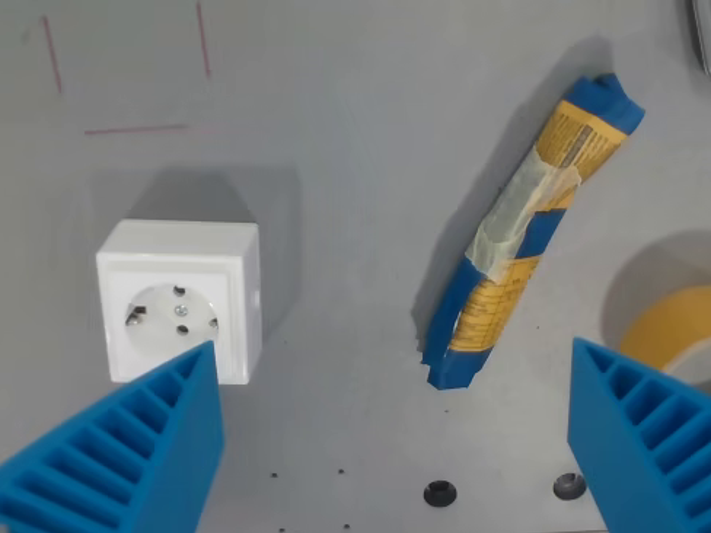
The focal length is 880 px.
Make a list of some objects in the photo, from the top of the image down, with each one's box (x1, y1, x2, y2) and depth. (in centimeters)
blue and yellow package: [423, 74, 644, 389], 36.2 cm
white power socket: [96, 218, 262, 384], 39.0 cm

